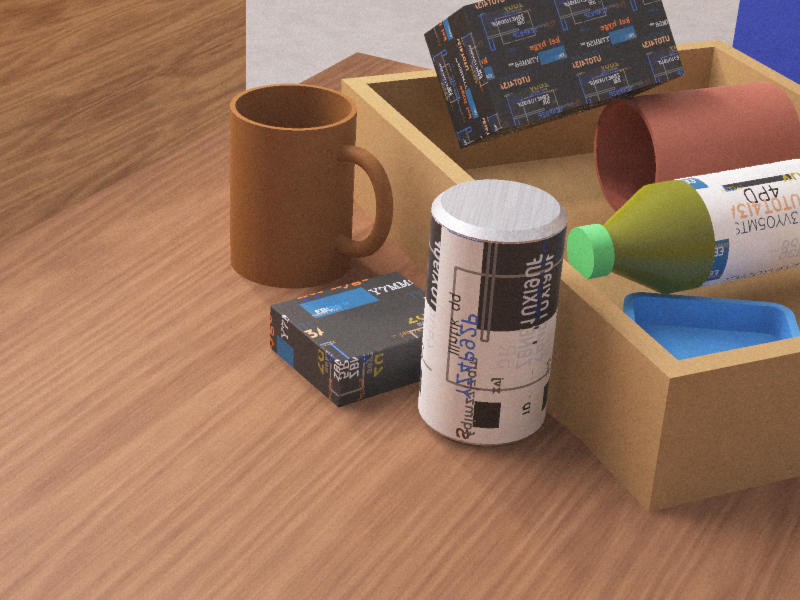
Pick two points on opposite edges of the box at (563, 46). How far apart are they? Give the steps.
Physical size ≈ 14.8 cm
Opposite edges: (440, 84), (665, 15)
Size in pixels = √((665 - 440)² + (84 - 15)²) = 235 px
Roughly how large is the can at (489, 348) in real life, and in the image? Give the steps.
Physical size ≈ 13.4 cm
Opposite edges: (482, 447), (502, 180)
Size in pixels = √((502 - 482)² + (447 - 180)²) = 268 px
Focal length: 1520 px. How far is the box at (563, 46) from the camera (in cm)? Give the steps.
Depth = focal length · physical size / size in pixels = 1520 · 14.8 / 235 = 95.7 cm
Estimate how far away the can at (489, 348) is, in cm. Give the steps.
Depth = focal length · physical size / size in pixels = 1520 · 13.4 / 268 = 76.0 cm
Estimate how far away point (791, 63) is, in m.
2.850
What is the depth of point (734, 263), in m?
0.860
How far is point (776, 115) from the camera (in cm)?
98.3
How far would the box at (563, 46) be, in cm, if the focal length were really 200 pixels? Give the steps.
Depth = focal length · physical size / size in pixels = 200 · 14.8 / 235 = 12.6 cm
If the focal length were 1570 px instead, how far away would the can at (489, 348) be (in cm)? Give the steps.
Depth = focal length · physical size / size in pixels = 1570 · 13.4 / 268 = 78.5 cm
